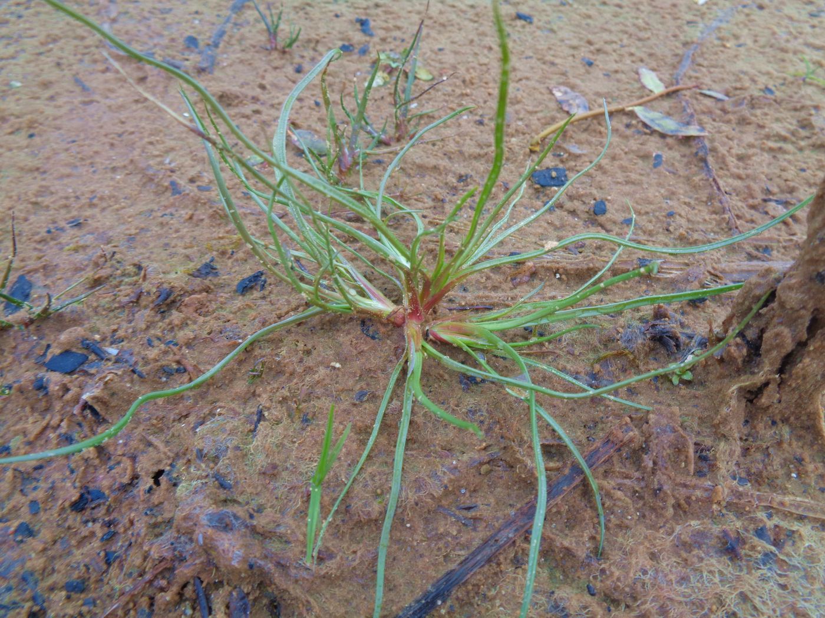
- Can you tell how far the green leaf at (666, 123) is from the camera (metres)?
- About 0.202 metres from the camera.
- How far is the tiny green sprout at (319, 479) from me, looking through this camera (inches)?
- It's 4.1 inches away.
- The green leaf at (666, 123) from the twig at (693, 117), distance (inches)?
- Roughly 0.4 inches in a straight line.
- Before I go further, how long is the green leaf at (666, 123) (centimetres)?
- About 2.8 centimetres, I think.
